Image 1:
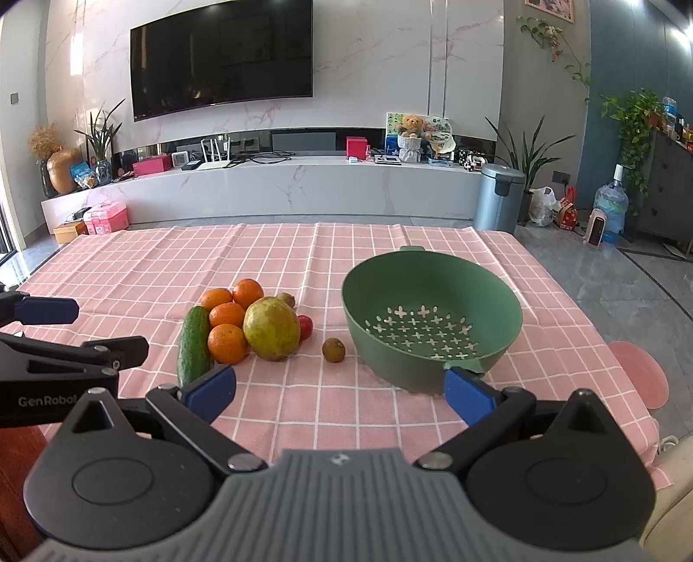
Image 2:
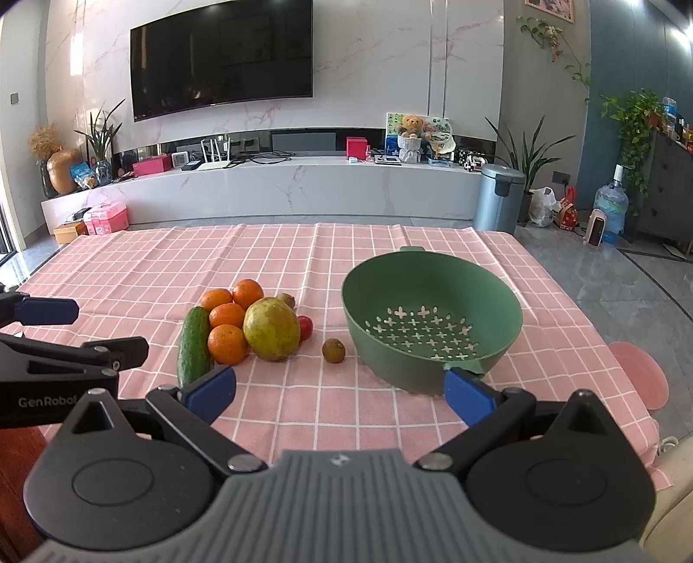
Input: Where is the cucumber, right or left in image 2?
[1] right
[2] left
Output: 2
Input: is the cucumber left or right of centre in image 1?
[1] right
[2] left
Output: 2
